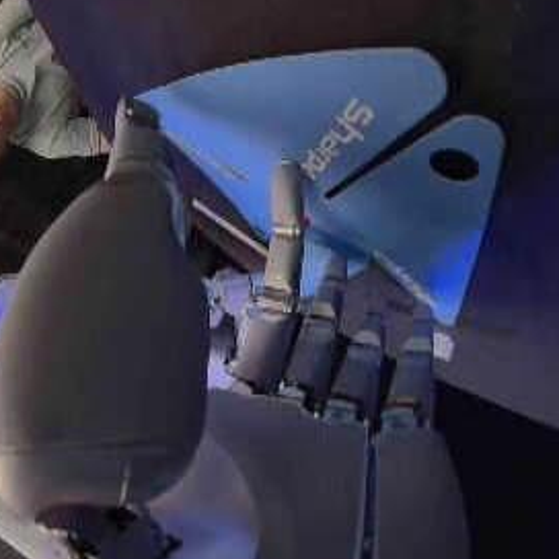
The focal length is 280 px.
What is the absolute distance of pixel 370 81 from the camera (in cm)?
7.7

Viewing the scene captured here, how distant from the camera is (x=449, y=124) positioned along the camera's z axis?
7.3 centimetres

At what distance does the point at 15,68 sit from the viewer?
46.1 centimetres

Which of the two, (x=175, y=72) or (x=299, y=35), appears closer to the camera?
(x=299, y=35)

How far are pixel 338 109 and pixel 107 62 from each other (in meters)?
0.191

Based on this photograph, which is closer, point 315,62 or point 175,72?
point 315,62

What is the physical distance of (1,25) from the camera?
38.4cm

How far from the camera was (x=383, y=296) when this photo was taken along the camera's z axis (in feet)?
0.857

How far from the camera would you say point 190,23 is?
9.5 cm

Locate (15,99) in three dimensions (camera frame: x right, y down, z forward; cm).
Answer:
(-74.0, -39.8, 48.2)

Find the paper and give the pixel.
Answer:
(321, 138)

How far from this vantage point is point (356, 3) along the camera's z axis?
0.060 metres

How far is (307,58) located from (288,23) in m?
0.011

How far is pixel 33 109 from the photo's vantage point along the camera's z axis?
54.7 centimetres

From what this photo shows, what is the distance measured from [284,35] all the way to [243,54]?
0.025m

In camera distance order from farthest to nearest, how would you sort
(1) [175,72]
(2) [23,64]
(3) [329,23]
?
(2) [23,64] → (1) [175,72] → (3) [329,23]

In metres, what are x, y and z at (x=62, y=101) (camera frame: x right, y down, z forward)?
(-0.657, -0.432, 0.608)

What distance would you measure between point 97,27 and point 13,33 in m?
0.825
